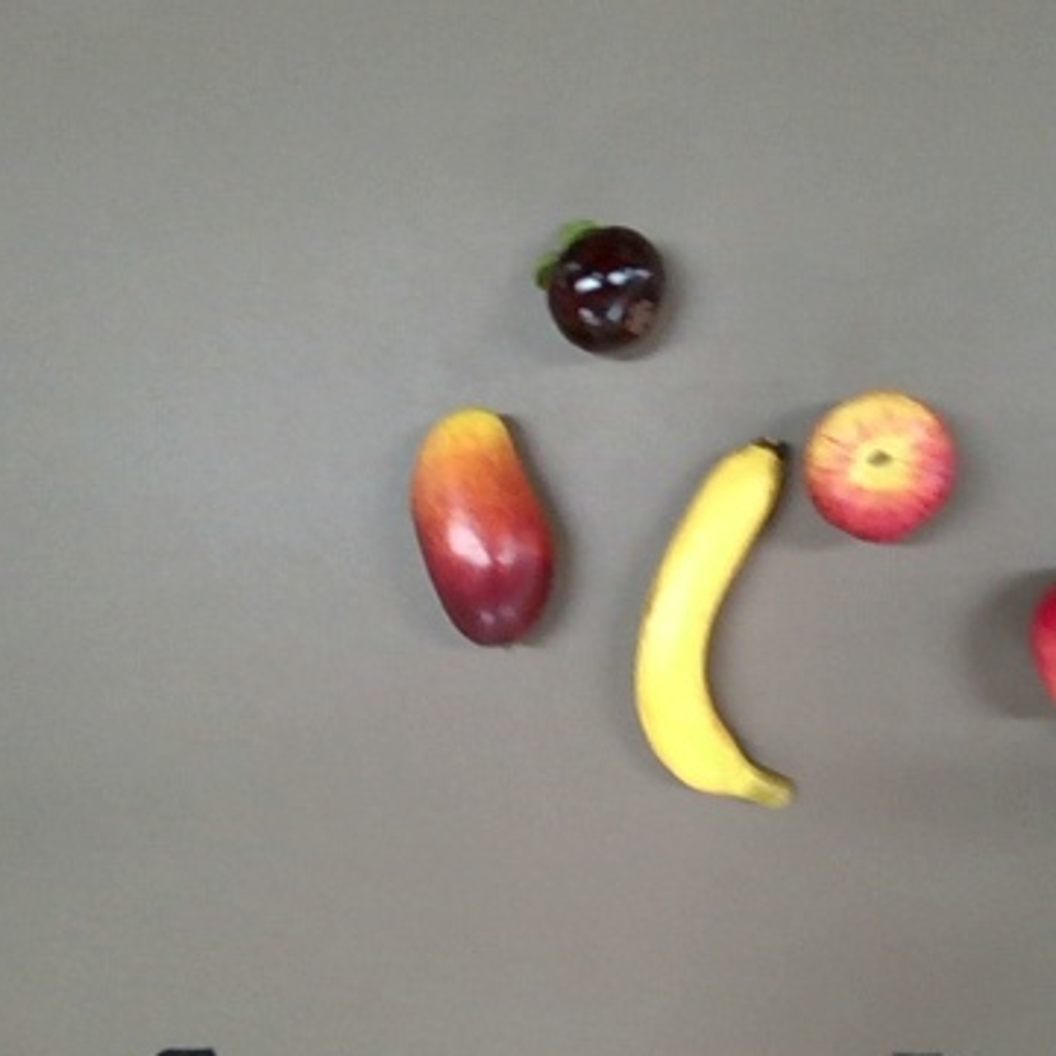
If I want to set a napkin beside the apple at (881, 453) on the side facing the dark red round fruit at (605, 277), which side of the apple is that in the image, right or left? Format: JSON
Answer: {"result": "left"}
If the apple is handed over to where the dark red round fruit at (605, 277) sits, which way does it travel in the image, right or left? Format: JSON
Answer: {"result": "left"}
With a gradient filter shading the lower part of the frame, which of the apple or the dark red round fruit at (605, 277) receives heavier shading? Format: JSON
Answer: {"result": "the apple"}
